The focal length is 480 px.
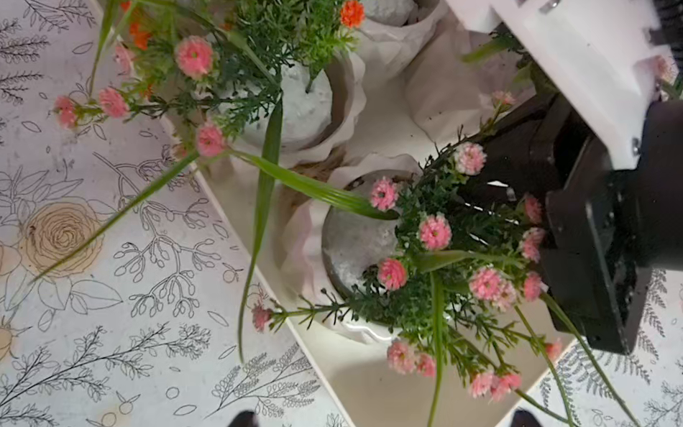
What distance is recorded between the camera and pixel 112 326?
282 mm

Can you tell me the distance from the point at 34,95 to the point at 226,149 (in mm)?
186

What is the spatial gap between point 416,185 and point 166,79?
4.20 inches

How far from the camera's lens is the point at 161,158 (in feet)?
0.969

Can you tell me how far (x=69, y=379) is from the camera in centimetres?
27.5

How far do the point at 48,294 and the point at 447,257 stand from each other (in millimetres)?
218

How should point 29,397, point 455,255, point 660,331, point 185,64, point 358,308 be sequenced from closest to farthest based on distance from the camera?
point 185,64, point 455,255, point 358,308, point 29,397, point 660,331

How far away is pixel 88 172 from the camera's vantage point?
0.286 m

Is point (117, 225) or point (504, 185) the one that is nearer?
point (504, 185)

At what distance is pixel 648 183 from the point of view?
151mm

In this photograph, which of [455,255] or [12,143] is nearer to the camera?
[455,255]

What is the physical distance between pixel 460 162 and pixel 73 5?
253mm

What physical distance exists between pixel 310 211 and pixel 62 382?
0.527 feet

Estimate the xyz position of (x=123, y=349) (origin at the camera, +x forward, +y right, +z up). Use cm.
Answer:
(28.2, -11.5, -6.6)

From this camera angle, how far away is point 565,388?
1.127 ft

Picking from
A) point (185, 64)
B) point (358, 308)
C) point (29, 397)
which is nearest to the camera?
point (185, 64)

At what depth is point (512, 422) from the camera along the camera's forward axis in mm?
96

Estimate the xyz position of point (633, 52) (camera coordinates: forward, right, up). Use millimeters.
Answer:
(133, 89, 45)

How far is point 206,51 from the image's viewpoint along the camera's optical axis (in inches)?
5.65

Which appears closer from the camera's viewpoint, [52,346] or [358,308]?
[358,308]

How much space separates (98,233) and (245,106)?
13.2 cm

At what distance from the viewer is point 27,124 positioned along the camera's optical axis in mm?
282

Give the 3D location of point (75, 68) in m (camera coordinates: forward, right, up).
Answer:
(0.290, -0.152, 0.080)
